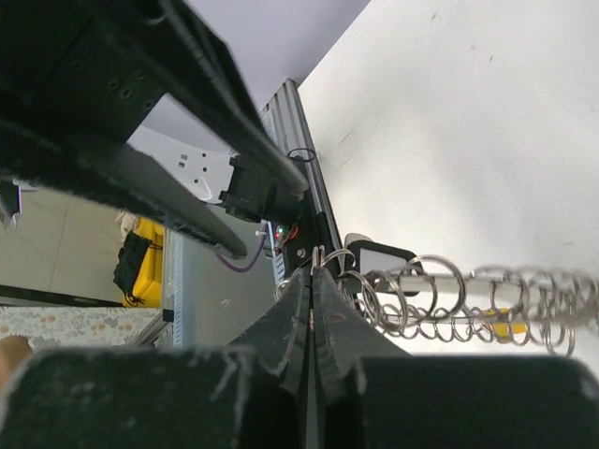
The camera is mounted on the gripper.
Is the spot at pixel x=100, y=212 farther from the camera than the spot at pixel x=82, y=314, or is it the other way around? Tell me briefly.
The farther one is the spot at pixel x=100, y=212.

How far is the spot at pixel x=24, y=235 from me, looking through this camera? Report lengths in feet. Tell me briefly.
Around 8.3 ft.

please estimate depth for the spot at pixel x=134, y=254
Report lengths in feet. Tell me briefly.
Depth: 8.5 ft.

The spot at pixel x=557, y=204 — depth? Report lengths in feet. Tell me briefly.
About 1.1 ft from the camera.

